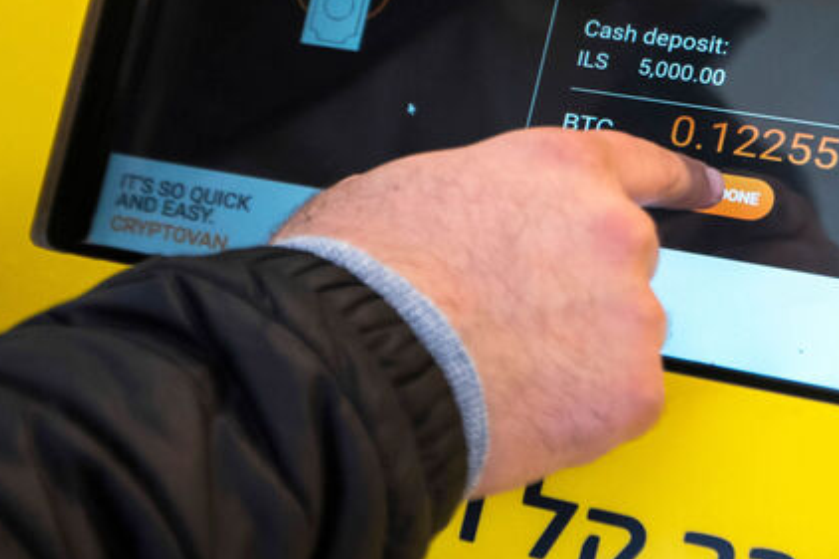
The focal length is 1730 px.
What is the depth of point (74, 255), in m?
0.605
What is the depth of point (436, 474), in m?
0.463
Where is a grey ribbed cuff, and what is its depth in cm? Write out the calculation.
Position in the image: (424, 333)
Edge pixels: (319, 235), (488, 452)
Size in the image = √((488 - 319)² + (452 - 235)²) = 275 px
Actual size ≈ 7.5 cm
Depth = focal length · actual size / size in the image = 1730 · 7.5 / 275 = 47.2 cm
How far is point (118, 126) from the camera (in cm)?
62.2
